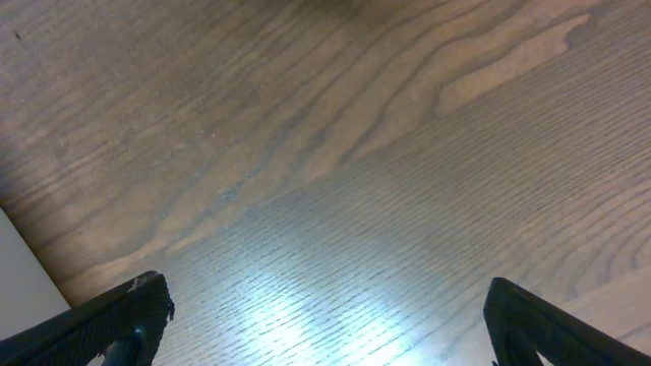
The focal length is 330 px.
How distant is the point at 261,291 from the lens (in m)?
0.252

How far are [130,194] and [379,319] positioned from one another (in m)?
0.210

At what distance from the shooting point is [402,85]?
9.08 inches

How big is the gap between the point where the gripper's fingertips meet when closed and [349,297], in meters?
0.171

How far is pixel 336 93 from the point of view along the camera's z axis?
230 millimetres

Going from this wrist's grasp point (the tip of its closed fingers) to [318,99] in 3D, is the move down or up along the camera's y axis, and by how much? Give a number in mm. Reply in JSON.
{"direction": "up", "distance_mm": 92}

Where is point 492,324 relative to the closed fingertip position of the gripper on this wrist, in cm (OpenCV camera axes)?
(4.7, 0.5, -0.5)

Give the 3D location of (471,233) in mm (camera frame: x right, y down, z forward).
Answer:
(113, 39, 250)

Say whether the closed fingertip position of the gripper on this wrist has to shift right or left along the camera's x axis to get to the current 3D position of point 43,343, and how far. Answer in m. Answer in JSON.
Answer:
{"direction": "left", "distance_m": 0.051}

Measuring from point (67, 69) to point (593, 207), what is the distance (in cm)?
39.3

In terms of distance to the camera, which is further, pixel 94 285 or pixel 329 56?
pixel 94 285

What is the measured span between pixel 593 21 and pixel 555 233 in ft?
0.503

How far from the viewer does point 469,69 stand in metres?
0.230

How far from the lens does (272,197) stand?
9.47 inches

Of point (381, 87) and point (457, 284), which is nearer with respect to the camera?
point (381, 87)

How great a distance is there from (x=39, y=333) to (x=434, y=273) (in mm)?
241

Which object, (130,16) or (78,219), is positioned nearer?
(130,16)

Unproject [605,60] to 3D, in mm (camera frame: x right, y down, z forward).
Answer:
(201, -86, 232)

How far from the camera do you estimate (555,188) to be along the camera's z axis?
0.246 m

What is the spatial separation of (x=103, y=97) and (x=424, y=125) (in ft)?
0.739

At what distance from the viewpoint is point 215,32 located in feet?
0.725

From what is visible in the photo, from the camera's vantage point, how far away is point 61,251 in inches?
9.53

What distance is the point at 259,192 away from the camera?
0.240 meters

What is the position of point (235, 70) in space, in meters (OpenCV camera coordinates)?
(-0.060, -0.076, 0.225)

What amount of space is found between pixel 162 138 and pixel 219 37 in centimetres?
8.1
